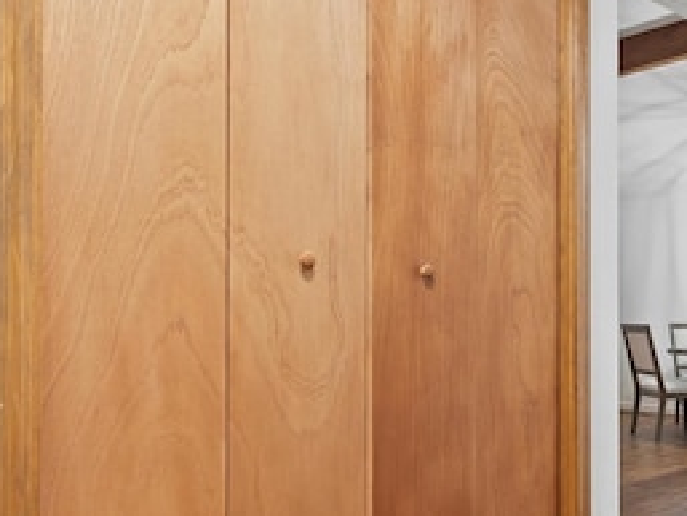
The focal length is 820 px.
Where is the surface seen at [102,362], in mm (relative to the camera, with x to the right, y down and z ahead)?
(-401, 174, 1323)

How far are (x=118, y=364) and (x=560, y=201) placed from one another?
135cm

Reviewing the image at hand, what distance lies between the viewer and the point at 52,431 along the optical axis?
1.25 metres

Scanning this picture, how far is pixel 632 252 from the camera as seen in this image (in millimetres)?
8307

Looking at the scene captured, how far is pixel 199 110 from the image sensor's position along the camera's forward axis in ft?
4.83

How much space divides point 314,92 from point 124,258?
0.55 metres

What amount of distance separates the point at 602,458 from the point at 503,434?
0.44 m

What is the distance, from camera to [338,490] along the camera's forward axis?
167 centimetres

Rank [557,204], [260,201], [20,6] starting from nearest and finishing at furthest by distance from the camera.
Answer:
[20,6]
[260,201]
[557,204]

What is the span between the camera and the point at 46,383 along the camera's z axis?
125 centimetres

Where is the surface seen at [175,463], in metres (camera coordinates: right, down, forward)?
(-0.30, 0.36, 1.41)

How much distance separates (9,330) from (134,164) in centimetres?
35

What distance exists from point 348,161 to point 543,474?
1029 mm

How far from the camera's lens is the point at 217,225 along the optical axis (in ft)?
4.89

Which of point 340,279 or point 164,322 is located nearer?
point 164,322

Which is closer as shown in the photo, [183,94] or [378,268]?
[183,94]

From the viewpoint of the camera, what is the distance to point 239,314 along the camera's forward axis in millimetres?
1520

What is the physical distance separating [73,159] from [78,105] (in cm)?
9

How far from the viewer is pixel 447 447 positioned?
1.91 m

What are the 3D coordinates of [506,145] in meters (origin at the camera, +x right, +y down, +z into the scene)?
(0.40, -0.28, 2.10)

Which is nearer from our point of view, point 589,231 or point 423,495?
point 423,495

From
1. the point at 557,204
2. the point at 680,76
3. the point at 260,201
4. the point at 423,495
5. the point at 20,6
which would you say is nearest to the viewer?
the point at 20,6

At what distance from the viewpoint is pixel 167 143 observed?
1424 millimetres
